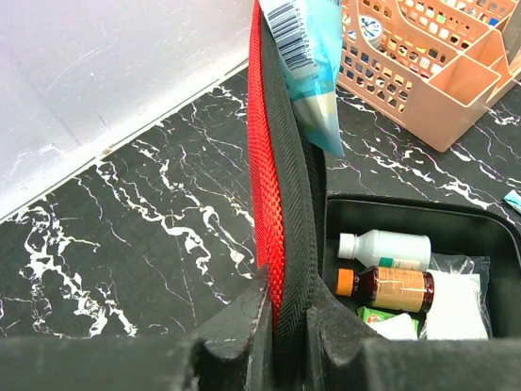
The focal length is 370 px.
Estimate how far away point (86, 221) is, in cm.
47.7
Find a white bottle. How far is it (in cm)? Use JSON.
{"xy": [382, 249], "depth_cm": 41.1}
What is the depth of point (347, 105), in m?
0.57
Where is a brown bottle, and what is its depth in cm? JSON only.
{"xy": [386, 287], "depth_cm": 38.1}
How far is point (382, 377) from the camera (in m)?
0.03
